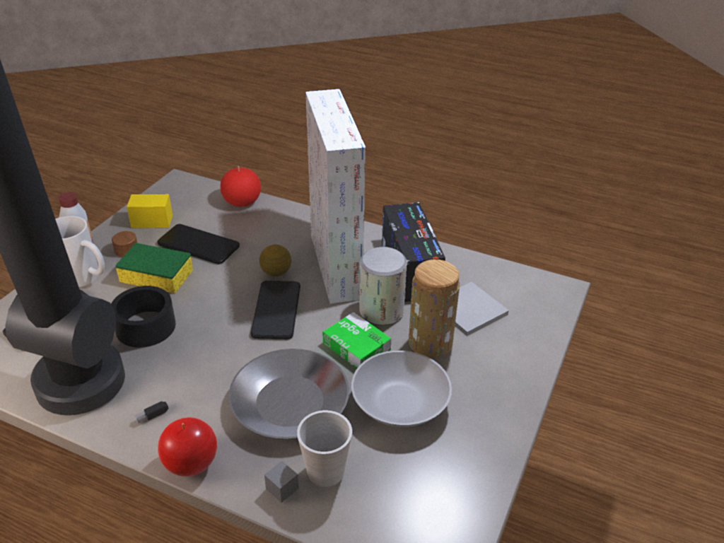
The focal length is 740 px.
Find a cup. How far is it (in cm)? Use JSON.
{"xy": [324, 439], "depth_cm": 97.8}
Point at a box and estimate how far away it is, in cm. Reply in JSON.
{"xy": [336, 192], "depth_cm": 111.4}
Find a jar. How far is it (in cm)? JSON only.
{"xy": [433, 307], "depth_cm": 107.9}
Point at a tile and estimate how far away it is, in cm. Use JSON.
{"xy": [476, 309], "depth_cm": 122.8}
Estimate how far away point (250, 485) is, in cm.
96.2
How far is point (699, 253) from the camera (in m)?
2.397
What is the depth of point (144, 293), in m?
1.202
